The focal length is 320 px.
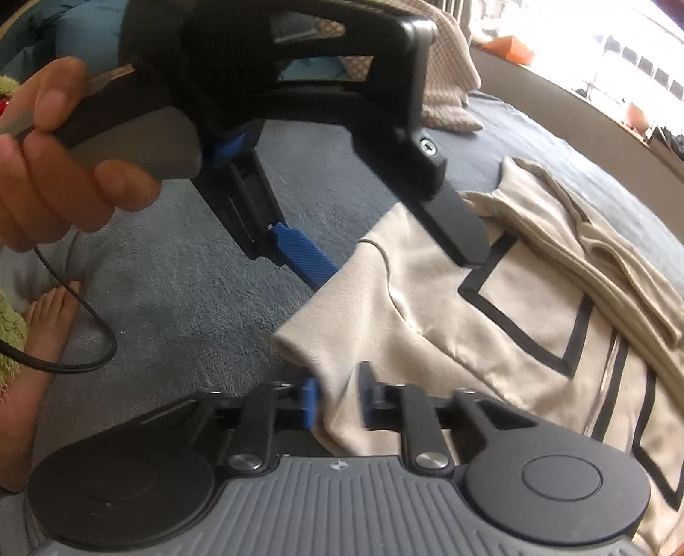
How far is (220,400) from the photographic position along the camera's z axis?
8.3 cm

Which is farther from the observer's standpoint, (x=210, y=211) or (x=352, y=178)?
(x=352, y=178)

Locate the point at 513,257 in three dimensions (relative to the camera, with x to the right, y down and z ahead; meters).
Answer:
(0.164, -0.035, 0.271)

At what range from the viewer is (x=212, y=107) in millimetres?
92

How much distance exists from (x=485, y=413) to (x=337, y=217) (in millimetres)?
226

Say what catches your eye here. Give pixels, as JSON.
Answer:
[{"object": "black cable", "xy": [112, 344]}]

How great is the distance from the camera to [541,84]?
3.533ft

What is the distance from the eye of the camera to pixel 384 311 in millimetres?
199

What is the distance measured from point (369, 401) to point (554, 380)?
0.569 ft

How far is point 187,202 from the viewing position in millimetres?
272

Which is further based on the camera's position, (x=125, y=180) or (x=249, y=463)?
(x=125, y=180)

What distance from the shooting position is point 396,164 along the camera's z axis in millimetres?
83

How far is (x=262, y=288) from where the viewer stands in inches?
8.69

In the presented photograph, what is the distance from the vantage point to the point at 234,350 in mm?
189

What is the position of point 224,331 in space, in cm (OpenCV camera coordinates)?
(-7.5, 2.4, 19.6)

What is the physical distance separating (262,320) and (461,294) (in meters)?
0.145

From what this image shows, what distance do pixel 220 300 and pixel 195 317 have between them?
0.022 m
